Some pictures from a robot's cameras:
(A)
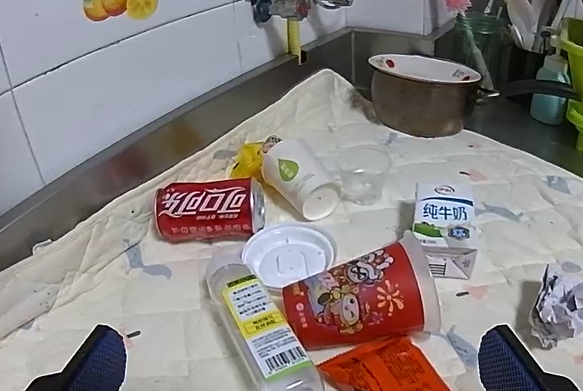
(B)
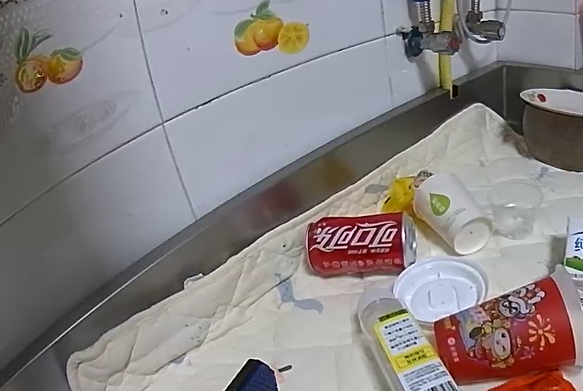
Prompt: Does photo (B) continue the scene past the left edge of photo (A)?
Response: yes

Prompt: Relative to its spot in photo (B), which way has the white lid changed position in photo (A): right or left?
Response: left

